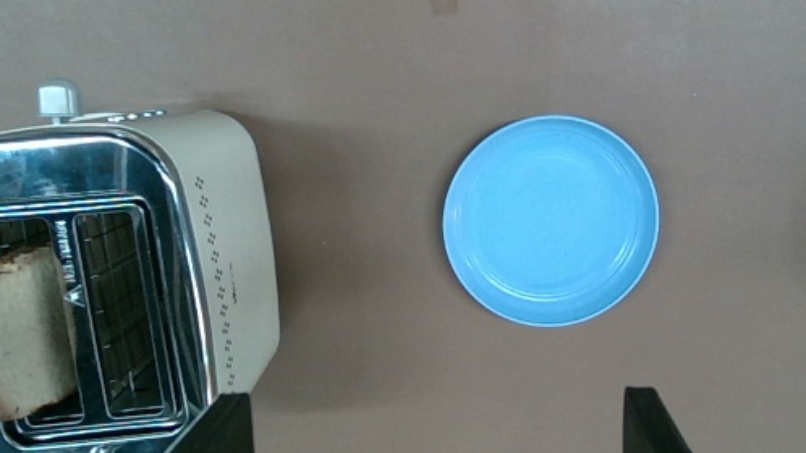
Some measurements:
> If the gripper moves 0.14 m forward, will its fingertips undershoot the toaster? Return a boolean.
true
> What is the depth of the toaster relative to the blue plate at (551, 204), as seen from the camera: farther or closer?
closer
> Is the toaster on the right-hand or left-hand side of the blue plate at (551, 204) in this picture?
left
